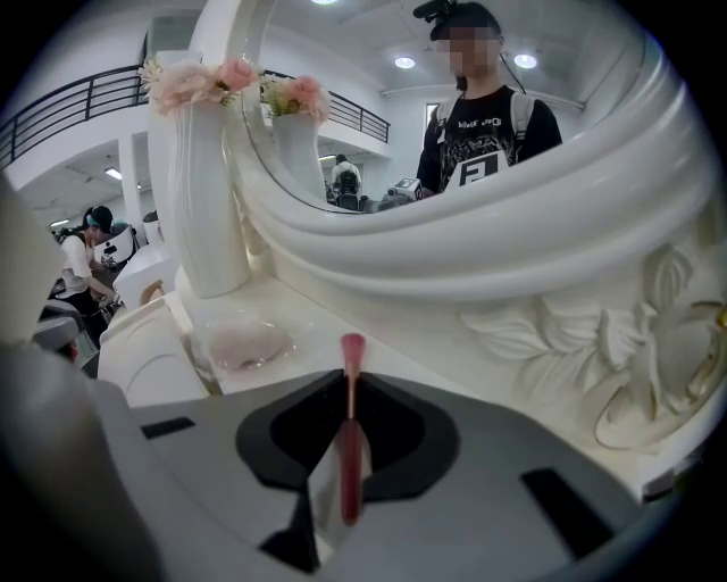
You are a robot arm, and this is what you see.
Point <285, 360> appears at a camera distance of 5 inches.
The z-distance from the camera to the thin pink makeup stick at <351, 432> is 4 inches.
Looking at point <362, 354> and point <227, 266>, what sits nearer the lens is point <362, 354>.
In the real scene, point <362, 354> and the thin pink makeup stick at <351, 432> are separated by 2 inches, point to point.
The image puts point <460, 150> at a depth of 13 inches.
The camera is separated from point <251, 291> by 8 inches.
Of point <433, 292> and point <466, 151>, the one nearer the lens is point <433, 292>.
